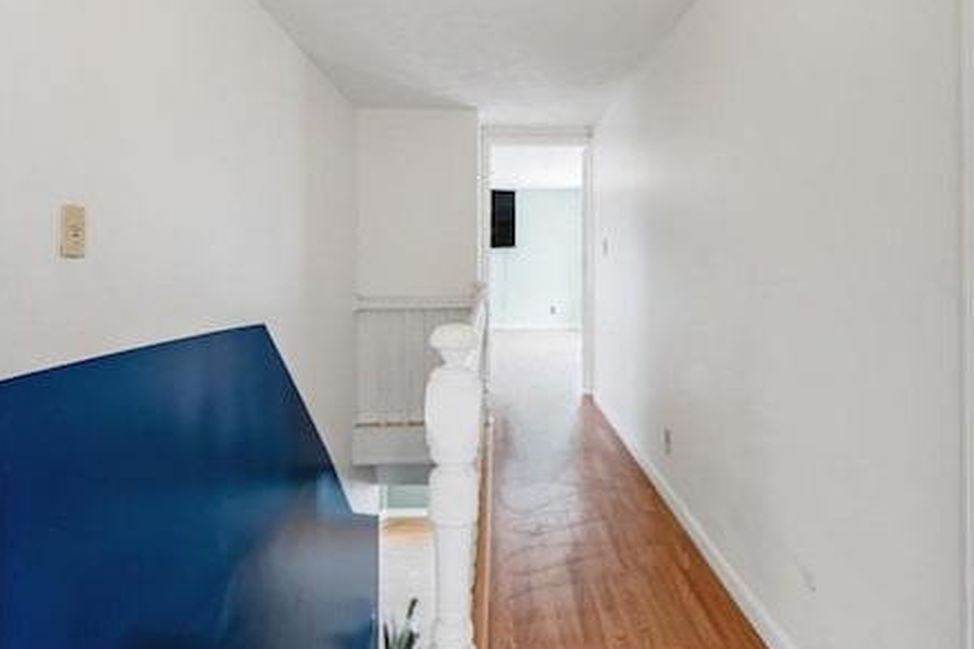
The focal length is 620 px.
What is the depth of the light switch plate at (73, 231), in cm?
143.3
